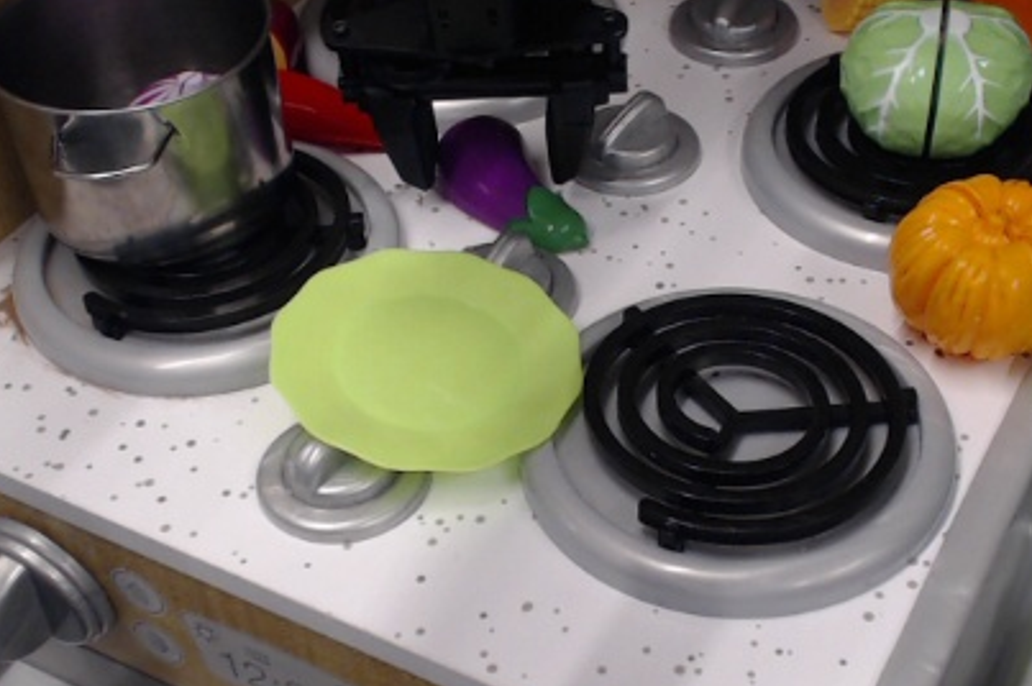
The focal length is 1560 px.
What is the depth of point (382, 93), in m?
0.53
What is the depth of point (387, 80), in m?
0.54
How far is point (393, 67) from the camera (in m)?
0.54
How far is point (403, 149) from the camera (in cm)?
55.7
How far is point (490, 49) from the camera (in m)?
0.52
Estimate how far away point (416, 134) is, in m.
0.55
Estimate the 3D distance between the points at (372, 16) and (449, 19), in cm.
3.7
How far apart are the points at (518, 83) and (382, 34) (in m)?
0.05
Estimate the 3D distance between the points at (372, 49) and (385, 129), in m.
0.03
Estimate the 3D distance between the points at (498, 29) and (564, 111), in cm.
4.1
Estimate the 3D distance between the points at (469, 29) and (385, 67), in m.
0.04
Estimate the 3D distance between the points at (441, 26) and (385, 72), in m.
0.03
